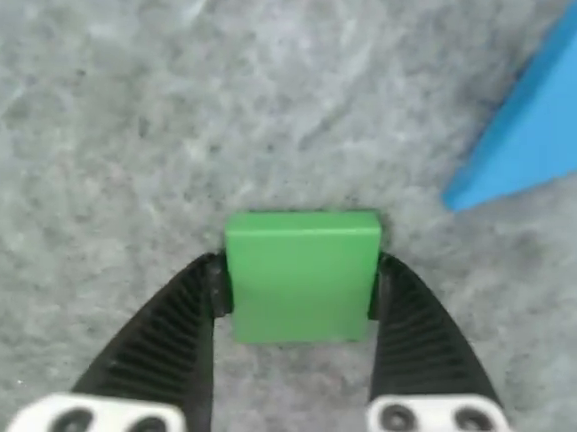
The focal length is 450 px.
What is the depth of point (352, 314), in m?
0.114
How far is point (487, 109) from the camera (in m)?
0.100
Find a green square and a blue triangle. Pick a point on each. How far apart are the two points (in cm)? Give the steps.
Green square: at (299, 278), depth ≈ 10.7 cm
Blue triangle: at (541, 117), depth ≈ 9.0 cm
Difference in the image plane ≈ 6.0 cm
Depth difference = 10.7 − 9.0 = 1.7 cm
Distance = √(difference in the image plane² + depth difference²) = √(6.0² + 1.7²) = 6.2 cm
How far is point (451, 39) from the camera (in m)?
0.093
